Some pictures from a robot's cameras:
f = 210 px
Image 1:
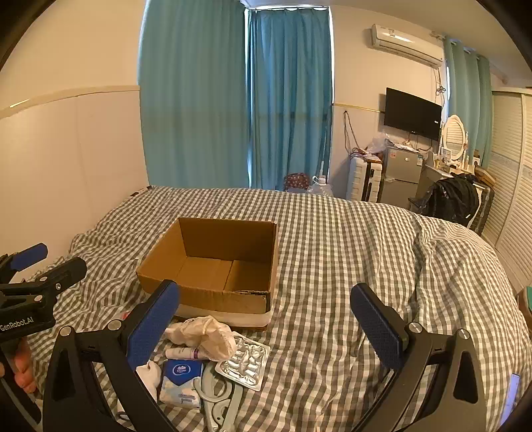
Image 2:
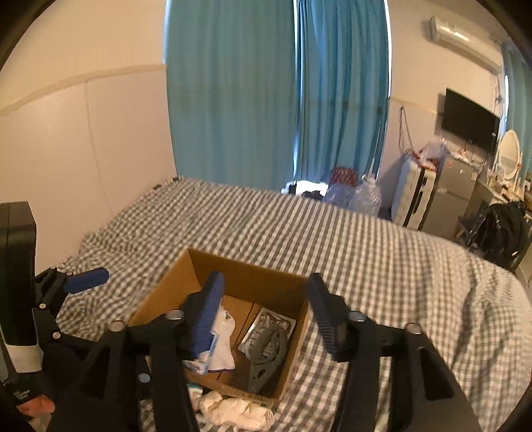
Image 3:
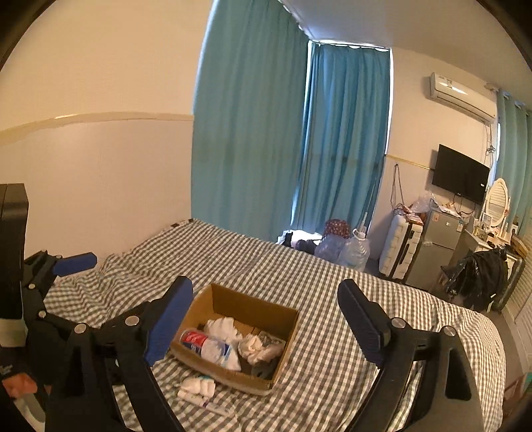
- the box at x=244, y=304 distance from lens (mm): 443
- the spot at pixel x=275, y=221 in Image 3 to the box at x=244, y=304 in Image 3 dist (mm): 1609
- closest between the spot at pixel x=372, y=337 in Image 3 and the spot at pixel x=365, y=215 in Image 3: spot at pixel x=372, y=337 in Image 3
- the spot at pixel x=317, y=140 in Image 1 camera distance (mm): 2112
